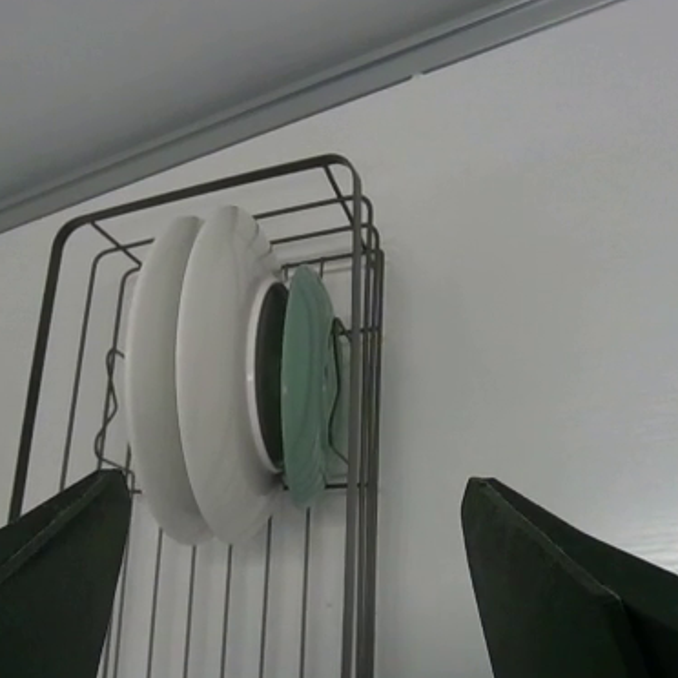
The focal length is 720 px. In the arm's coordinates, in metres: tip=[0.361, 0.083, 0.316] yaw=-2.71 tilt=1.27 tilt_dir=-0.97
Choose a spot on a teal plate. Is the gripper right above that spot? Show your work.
Teal plate: pixel (310, 407)
Going straight down, the gripper lands at: (557, 602)
Error right in the picture: about -0.099 m
Error up in the picture: about 0.102 m
Picture right, in the arm's axes = (cos(yaw), sin(yaw)) = (cos(-2.71), sin(-2.71)) = (-0.908, -0.418)
Picture up, in the arm's axes = (-sin(yaw), cos(yaw)) = (0.418, -0.908)
Move = error right * picture right + error up * picture up = -0.099 * (-0.908, -0.418) + 0.102 * (0.418, -0.908) = (0.133, -0.051) m
Target = tip + move = (0.361, 0.083) + (0.133, -0.051) = (0.494, 0.032) m
Length of the move = sqrt(0.133^2 + (-0.051)^2) = 0.142 m
Lined up (within 0.02 m)? 0.142 >= 0.02, so no
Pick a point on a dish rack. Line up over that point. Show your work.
Dish rack: pixel (354, 544)
Going straight down, the gripper lands at: (557, 602)
Error right in the picture: about -0.122 m
Error up in the picture: about 0.043 m
Picture right, in the arm's axes = (cos(yaw), sin(yaw)) = (cos(-2.71), sin(-2.71)) = (-0.908, -0.418)
Picture up, in the arm's axes = (-sin(yaw), cos(yaw)) = (0.418, -0.908)
Move = error right * picture right + error up * picture up = -0.122 * (-0.908, -0.418) + 0.043 * (0.418, -0.908) = (0.129, 0.012) m
Target = tip + move = (0.361, 0.083) + (0.129, 0.012) = (0.490, 0.095) m
Length of the move = sqrt(0.129^2 + 0.012^2) = 0.130 m
Lined up before moving (within 0.02 m)? 0.130 >= 0.02, so no
